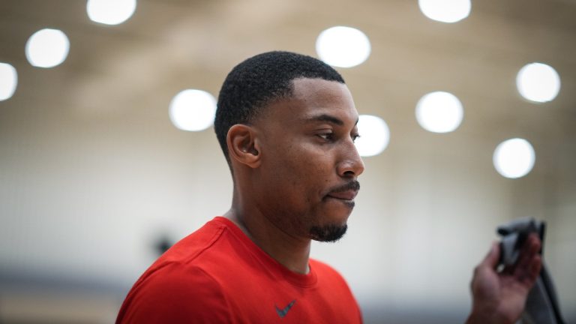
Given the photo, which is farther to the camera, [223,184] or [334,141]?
[223,184]

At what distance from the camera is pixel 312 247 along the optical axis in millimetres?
4230

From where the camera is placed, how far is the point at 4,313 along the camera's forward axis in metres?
3.45

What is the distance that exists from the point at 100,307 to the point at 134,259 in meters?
0.36

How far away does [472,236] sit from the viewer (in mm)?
4961

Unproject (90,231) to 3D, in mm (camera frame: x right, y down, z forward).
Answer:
(-1208, 424, 3748)

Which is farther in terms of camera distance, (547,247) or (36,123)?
(547,247)

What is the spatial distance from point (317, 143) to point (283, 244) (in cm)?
24

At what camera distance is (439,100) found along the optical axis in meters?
4.89

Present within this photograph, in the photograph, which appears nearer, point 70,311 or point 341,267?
point 70,311

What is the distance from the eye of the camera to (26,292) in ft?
11.4

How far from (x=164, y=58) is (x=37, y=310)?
1.74 metres

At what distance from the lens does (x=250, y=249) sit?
129cm

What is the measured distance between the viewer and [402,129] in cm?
486

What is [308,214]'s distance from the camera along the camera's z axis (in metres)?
1.28

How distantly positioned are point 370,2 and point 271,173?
3.11m

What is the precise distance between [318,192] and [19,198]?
281 cm

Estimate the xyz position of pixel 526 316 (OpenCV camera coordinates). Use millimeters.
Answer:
(736, 479, 1896)

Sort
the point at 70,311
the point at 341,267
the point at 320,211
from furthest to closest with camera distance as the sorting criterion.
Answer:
the point at 341,267, the point at 70,311, the point at 320,211

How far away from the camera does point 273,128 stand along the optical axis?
1.31m

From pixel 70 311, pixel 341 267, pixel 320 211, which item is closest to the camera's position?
pixel 320 211

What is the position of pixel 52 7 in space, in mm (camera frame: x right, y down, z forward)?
(-1369, -899, 3559)

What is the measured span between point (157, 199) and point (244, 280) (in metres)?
2.92
